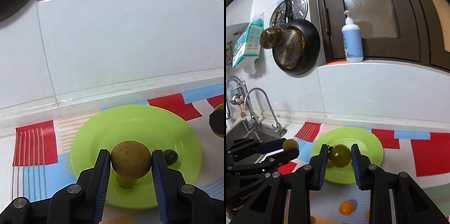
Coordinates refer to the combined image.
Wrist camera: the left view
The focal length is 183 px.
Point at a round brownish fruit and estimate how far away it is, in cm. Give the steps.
Pixel: (130, 164)
Opposite edges: (112, 168), (151, 158)
Size in pixels = √((151 - 112)² + (168 - 158)²) = 40 px
True size ≈ 2.6 cm
Distance from the camera = focal length × true size / size in pixels = 183 × 2.6 / 40 = 11.9 cm
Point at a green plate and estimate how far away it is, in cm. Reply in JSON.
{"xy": [177, 133], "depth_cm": 32.4}
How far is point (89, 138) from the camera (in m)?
0.315
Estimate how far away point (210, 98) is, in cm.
42.5
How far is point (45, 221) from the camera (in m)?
0.062
